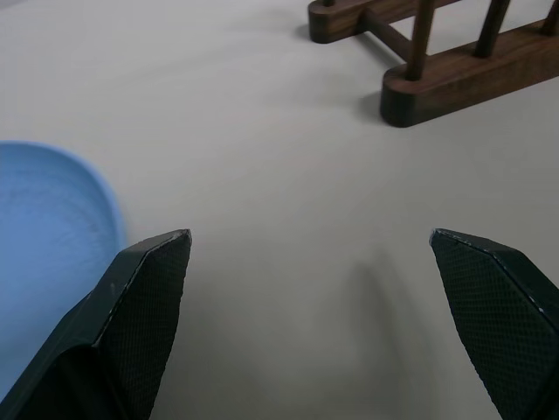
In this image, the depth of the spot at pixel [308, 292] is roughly 11.9 cm.
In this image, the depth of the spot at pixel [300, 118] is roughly 18.2 cm.
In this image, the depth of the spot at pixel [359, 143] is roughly 16.5 cm.
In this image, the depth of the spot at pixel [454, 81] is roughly 15.8 cm.
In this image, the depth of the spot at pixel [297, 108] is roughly 18.7 cm.
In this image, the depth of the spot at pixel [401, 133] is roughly 16.6 cm.
